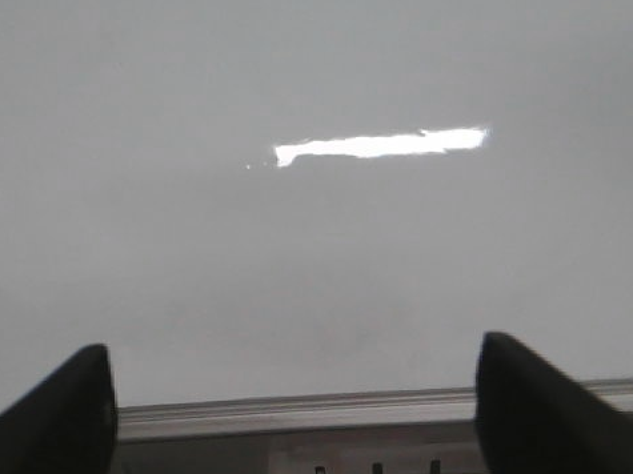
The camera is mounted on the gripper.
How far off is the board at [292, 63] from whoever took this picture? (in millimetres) Around 336 mm
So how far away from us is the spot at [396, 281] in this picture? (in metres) Around 0.349 m
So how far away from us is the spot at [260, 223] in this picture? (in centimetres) Around 34.7 cm
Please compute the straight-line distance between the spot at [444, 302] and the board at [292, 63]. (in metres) Around 0.149 m
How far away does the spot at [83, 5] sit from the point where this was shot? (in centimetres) Around 33.5 cm
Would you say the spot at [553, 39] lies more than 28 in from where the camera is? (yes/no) No
